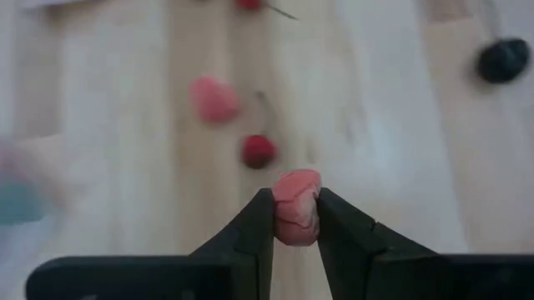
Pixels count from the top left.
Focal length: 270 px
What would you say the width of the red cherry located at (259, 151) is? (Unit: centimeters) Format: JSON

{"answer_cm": 2.1}

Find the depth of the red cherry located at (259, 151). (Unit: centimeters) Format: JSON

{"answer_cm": 16.4}

